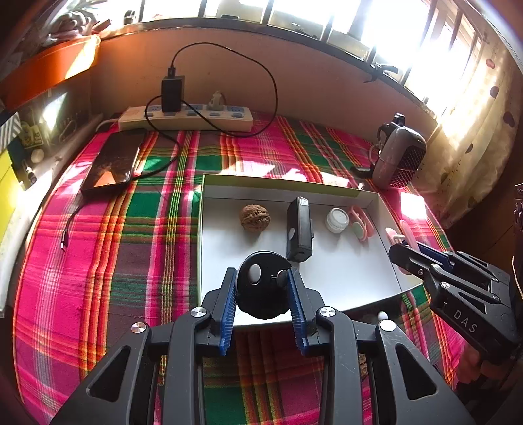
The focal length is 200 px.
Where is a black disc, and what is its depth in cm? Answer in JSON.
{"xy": [262, 298], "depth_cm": 10.7}
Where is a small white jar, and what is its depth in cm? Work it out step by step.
Location: (336, 220)
Opposite edges: (328, 212), (344, 228)
Size in pixels = √((344 − 328)² + (228 − 212)²) = 23 px
True size ≈ 2.7 cm
Distance from the camera = focal length × true size / size in pixels = 200 × 2.7 / 23 = 23.5 cm
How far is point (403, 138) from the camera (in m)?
0.26
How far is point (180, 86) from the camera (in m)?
0.27
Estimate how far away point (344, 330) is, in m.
0.06
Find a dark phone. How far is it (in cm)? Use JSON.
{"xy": [109, 174], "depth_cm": 19.6}
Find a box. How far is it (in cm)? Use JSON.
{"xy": [353, 273], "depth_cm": 20.4}
